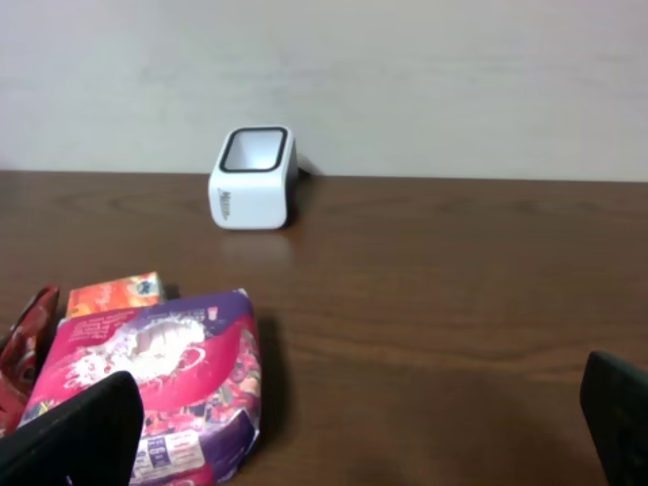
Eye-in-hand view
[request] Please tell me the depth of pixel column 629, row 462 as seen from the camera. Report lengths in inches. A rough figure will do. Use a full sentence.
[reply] The depth of pixel column 629, row 462 is 3 in.
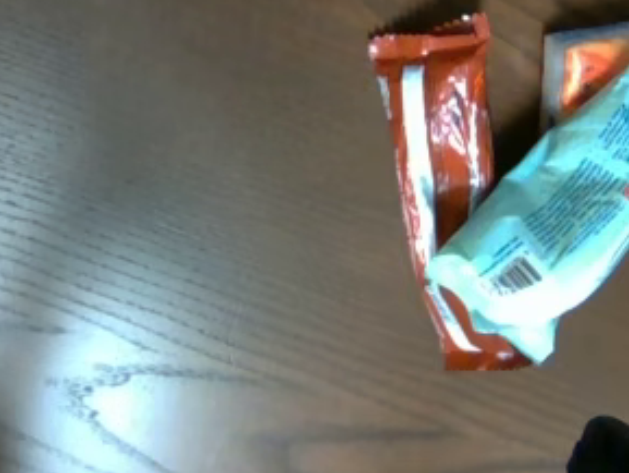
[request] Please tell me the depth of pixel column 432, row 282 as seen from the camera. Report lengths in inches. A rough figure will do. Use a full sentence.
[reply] The depth of pixel column 432, row 282 is 13 in.
